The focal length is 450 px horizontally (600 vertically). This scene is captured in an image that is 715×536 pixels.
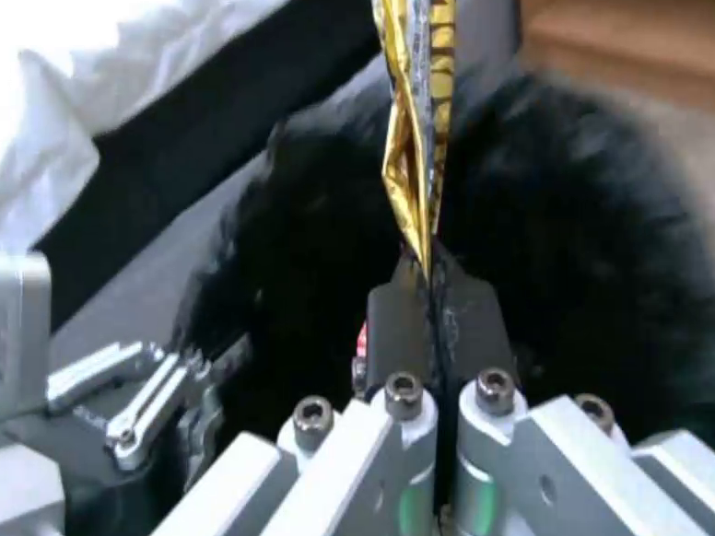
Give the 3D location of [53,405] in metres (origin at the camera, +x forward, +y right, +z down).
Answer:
(0.178, -0.118, 0.040)

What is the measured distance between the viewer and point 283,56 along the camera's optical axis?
62.7 cm

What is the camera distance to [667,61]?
0.672 m

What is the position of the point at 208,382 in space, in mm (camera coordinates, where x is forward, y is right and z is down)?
(204, -67, 39)

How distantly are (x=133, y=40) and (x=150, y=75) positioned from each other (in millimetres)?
36

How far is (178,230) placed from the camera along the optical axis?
0.636 meters

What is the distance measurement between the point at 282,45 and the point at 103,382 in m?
0.501

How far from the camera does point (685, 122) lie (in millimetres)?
669

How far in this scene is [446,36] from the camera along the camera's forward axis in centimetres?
11.8

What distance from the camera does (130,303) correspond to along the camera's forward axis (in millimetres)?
629

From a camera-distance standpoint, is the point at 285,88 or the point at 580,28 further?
the point at 580,28

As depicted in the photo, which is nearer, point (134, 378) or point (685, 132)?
point (134, 378)

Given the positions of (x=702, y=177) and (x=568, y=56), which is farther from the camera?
(x=568, y=56)

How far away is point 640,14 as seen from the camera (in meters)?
0.741

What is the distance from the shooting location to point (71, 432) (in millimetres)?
172

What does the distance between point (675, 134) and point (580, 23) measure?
234mm

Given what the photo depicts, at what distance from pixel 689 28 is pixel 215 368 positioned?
81.9 centimetres

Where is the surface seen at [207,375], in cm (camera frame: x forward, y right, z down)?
(20.5, -6.8, 3.6)

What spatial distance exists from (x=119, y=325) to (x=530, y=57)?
80.1 cm

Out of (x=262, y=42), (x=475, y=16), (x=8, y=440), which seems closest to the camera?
(x=8, y=440)

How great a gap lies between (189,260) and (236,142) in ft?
0.464

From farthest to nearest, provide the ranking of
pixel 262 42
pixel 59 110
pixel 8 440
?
pixel 262 42 → pixel 59 110 → pixel 8 440

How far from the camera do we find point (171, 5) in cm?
50.2
